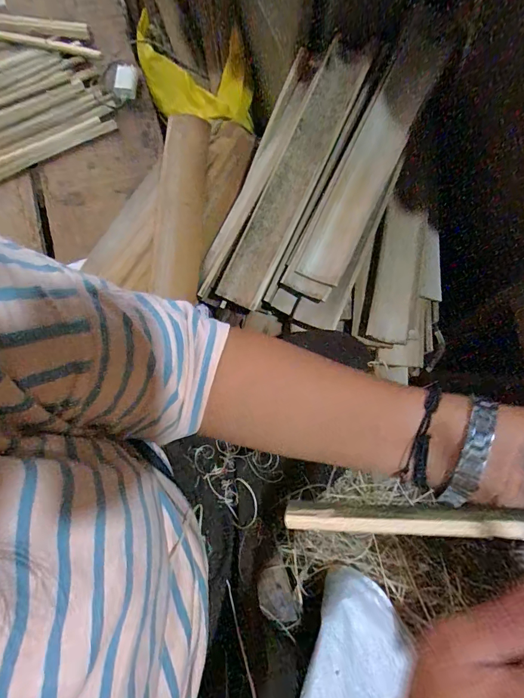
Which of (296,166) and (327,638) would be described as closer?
(327,638)

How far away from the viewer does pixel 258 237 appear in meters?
0.554

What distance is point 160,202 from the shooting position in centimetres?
68.1

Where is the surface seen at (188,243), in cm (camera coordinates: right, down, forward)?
(-11.7, -16.8, 59.0)

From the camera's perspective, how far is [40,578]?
16.0cm

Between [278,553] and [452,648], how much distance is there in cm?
41.0

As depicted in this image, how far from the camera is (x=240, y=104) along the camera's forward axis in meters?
0.896

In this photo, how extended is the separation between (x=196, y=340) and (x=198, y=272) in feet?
1.065

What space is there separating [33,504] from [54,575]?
33 millimetres

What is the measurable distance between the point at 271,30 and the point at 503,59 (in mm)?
486

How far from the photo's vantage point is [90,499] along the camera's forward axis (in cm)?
19.2

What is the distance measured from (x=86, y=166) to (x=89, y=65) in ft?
0.768

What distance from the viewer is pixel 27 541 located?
0.158 m

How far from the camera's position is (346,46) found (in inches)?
21.88

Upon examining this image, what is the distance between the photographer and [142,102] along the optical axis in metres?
0.791

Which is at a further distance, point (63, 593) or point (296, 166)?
point (296, 166)

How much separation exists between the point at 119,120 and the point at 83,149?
0.314 feet

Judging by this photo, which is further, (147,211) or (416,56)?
(147,211)

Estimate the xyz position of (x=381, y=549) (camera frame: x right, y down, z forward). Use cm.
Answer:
(19.7, 33.1, 61.6)

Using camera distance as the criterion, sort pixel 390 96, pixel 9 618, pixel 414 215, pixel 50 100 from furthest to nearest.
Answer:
pixel 50 100
pixel 414 215
pixel 390 96
pixel 9 618

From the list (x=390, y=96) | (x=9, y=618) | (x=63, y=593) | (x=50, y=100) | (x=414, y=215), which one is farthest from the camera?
(x=50, y=100)

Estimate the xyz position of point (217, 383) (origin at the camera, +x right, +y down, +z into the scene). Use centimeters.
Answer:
(-3.1, 2.4, 25.9)

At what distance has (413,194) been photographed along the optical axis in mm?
579
